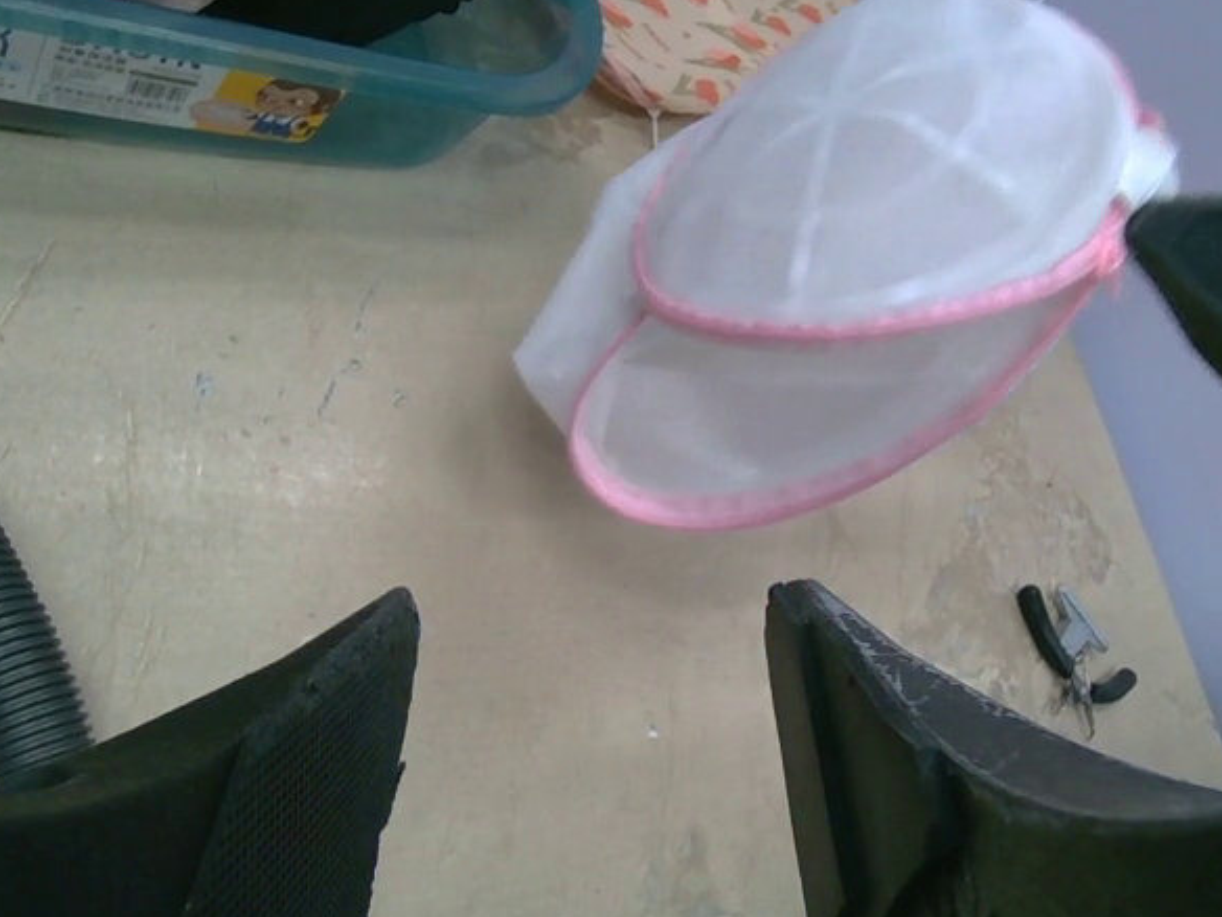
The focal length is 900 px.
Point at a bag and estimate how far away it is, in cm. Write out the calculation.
Pixel: (846, 254)
Edges: (573, 465), (1113, 61)
Apparent span = √((1113 − 573)² + (465 − 61)²) = 674 px
True span ≈ 20.1 cm
Depth = focal length × true span ÷ apparent span = 900 × 20.1 ÷ 674 = 26.8 cm
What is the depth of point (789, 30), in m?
0.615
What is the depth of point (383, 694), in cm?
12.4
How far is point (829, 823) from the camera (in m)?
0.104
